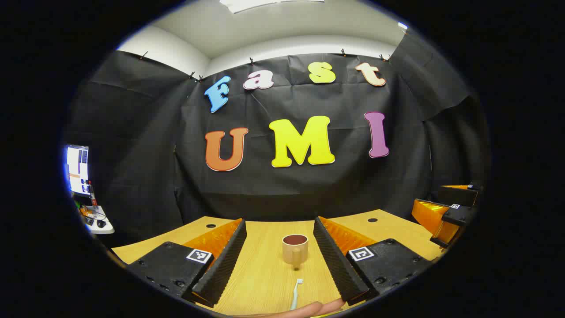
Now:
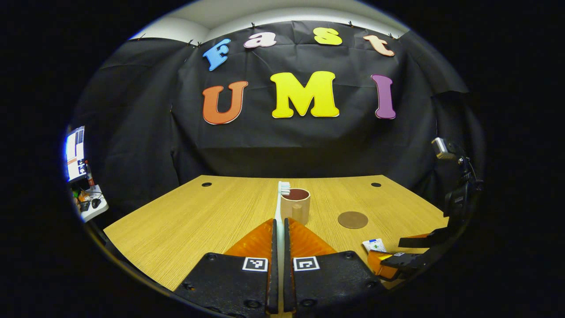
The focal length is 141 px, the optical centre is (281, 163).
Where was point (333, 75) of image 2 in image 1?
[327, 119]
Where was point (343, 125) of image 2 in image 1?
[339, 169]
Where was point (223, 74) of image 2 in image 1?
[224, 117]
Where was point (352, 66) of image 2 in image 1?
[346, 106]
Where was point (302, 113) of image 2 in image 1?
[299, 162]
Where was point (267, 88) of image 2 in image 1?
[266, 137]
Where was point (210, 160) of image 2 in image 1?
[213, 204]
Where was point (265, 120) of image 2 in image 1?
[266, 169]
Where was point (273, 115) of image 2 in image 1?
[273, 164]
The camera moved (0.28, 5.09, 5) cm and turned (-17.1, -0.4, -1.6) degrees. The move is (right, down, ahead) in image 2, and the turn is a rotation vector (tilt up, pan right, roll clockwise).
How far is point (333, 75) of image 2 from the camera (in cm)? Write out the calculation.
Match in image 1: (327, 119)
Lens distortion: too large to triangulate
Estimated depth ≈ 56.4 cm
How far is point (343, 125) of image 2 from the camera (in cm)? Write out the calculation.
Match in image 1: (339, 169)
Lens distortion: too large to triangulate
Estimated depth ≈ 61.8 cm
